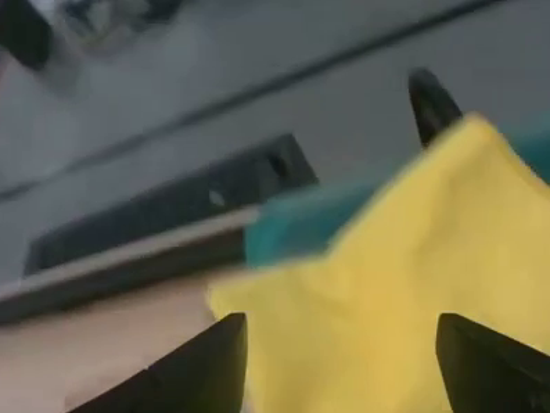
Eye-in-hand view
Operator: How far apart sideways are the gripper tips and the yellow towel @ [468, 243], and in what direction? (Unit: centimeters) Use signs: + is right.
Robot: +6.5
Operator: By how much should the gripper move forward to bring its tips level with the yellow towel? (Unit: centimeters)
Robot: 9.4
